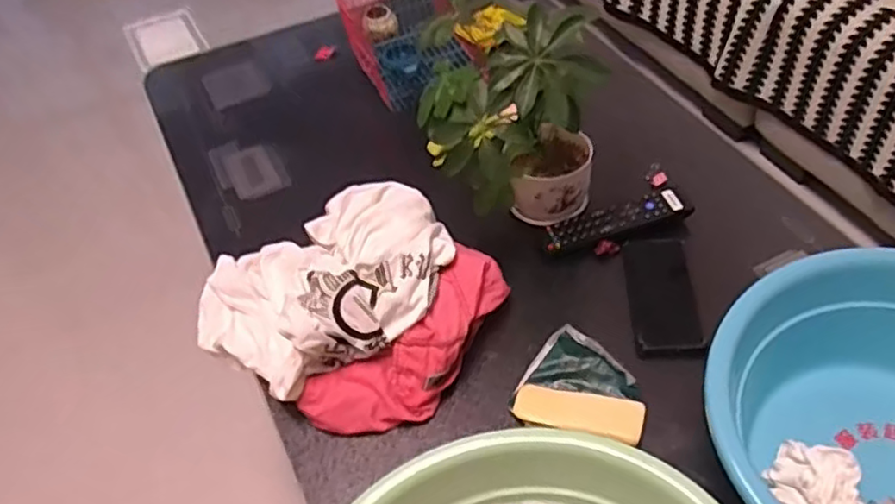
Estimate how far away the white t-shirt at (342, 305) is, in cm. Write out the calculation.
Edges: (199, 346), (434, 211)
Physical span across the line of sight ≈ 30.0 cm
Span in pixels = √((434 - 199)² + (346 - 211)²) = 271 px
Focal length ≈ 680 px
Depth = focal length × physical span / span in pixels = 680 × 30.0 / 271 = 75.3 cm
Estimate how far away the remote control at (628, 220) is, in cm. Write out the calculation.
Edges: (544, 248), (689, 202)
Physical span across the line of sight ≈ 18.9 cm
Span in pixels = √((689 - 544)² + (248 - 202)²) = 152 px
Depth = focal length × physical span / span in pixels = 680 × 18.9 / 152 = 84.6 cm
